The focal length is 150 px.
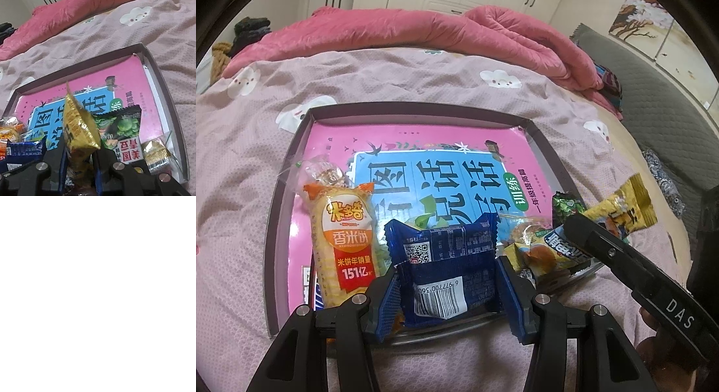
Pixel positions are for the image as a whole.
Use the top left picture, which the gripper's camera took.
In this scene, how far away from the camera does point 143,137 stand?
0.561 ft

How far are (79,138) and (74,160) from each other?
0.067 feet

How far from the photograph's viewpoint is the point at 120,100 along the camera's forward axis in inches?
8.81

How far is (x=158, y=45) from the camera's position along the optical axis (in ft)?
0.86

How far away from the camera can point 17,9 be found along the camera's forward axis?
2.42 meters

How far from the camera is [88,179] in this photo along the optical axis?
114 millimetres

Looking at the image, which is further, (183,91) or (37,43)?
(37,43)

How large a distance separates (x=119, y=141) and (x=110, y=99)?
0.11 meters

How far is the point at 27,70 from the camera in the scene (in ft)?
1.30

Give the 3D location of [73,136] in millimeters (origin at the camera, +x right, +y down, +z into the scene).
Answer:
(-14, 22, 85)

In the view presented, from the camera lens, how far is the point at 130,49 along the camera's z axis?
26.0 cm

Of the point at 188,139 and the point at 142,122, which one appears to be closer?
the point at 188,139

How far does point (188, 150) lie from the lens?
0.456ft

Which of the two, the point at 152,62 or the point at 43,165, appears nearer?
the point at 43,165

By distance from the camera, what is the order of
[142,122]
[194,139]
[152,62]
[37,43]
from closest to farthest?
[194,139], [142,122], [152,62], [37,43]

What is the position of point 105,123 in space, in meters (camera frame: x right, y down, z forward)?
(0.007, 0.023, 0.139)

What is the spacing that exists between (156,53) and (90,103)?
150 mm

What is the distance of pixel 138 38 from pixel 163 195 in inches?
11.14

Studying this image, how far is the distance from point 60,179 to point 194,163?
5.40 inches

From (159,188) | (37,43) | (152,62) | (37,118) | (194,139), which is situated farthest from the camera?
(37,43)

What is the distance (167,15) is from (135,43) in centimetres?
14.3

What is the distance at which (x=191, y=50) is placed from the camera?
202mm

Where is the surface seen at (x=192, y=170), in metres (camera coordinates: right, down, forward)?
(0.101, 0.074, 0.122)
